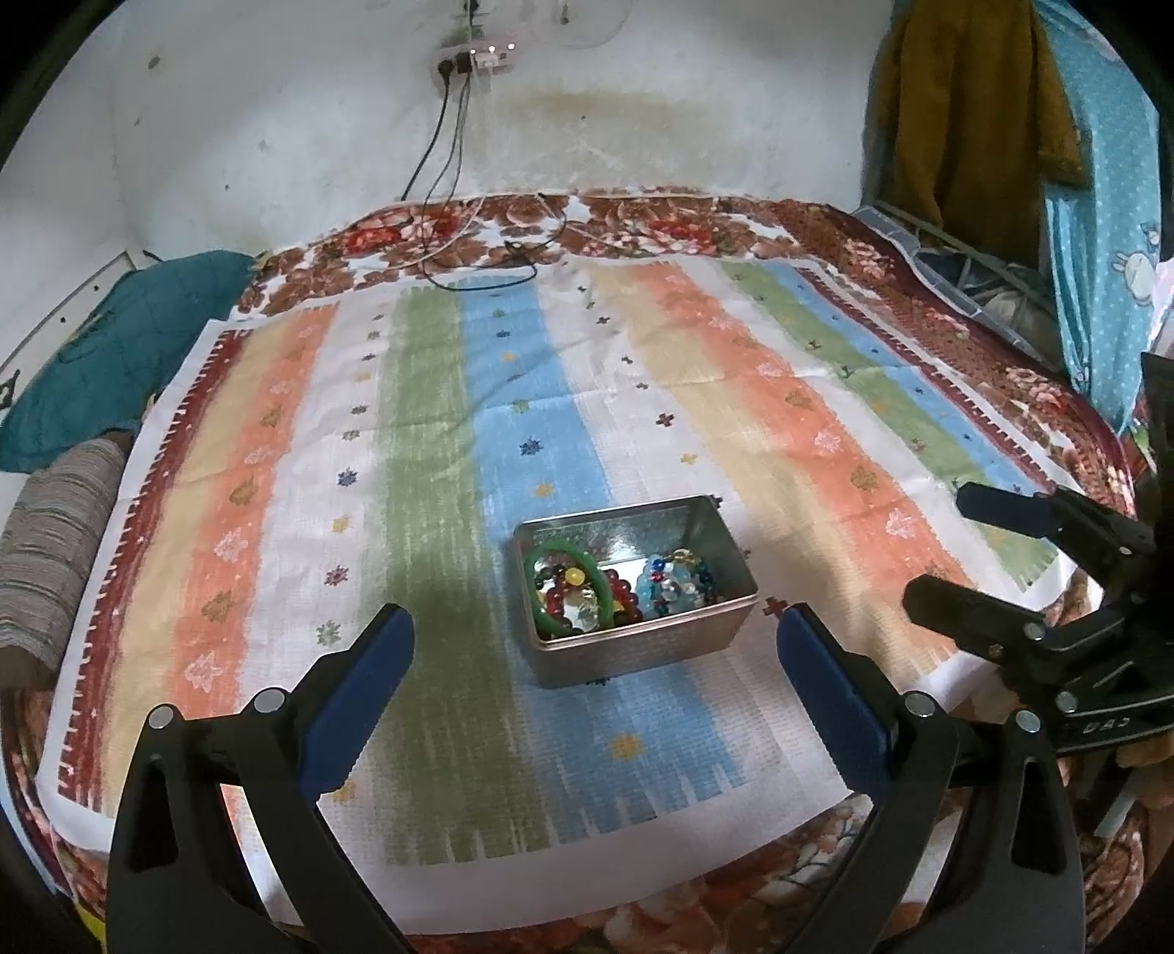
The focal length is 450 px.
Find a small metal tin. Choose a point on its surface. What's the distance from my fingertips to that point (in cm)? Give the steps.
Where the fingertips would meet: pixel (594, 601), depth ≈ 13.1 cm
Small metal tin: pixel (617, 534), depth ≈ 32.8 cm
Ahead = object depth − fingertip depth = 32.8 − 13.1 = 19.7 cm
Right of the fingertips ≈ 1.7 cm
Down from the fingertips ≈ 0.2 cm
Total distance = √(ahead² + right² + down²) = √(19.7² + 1.7² + 0.2²) = 19.8 cm
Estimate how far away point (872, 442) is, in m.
0.476
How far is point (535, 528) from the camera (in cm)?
29.8
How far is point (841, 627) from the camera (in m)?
0.304
